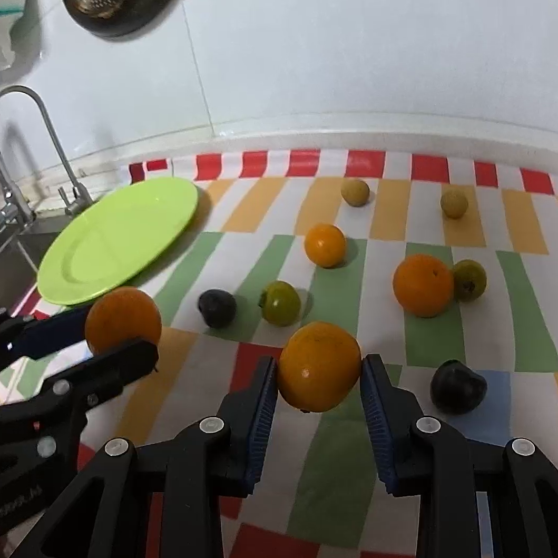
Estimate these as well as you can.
<question>Which is safer from a crop that removes the top part of the photo, the green fruit at (280, 303) or the dark fruit at (459, 388)?</question>
<answer>The dark fruit</answer>
<question>Which way does the dark fruit at (459, 388) slide in the picture if it's pulled toward the green fruit at (280, 303), right or left?</question>
<answer>Left</answer>
<question>If a detector's box for the dark fruit at (459, 388) landed squarely on the green fruit at (280, 303), is the box displaced to the left or right of where it belongs?</question>
<answer>Left</answer>
